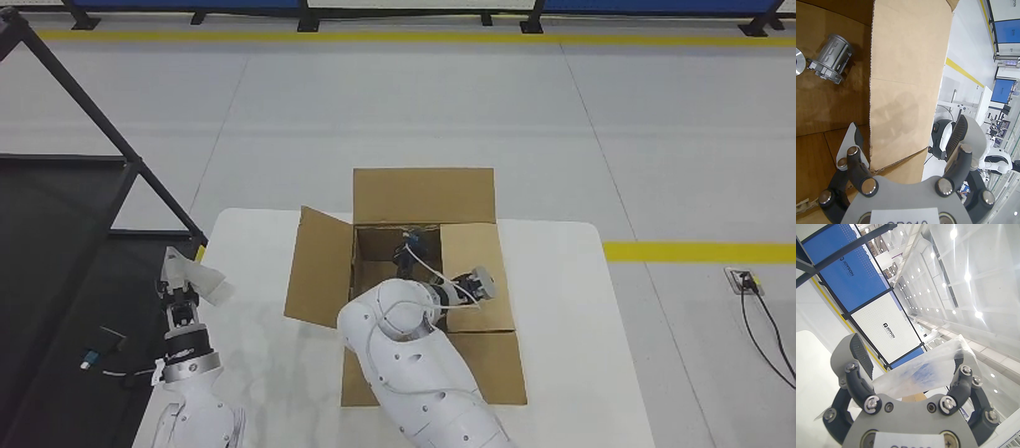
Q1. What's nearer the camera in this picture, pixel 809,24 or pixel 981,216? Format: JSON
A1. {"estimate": "pixel 981,216"}

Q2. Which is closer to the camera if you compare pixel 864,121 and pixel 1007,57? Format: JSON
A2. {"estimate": "pixel 864,121"}

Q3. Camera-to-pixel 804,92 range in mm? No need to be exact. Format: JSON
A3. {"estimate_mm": 181}

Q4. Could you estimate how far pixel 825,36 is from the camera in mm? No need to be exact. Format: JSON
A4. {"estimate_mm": 175}

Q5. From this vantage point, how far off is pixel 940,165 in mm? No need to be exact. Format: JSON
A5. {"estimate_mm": 2209}

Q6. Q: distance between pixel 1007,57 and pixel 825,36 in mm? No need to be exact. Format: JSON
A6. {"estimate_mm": 6636}

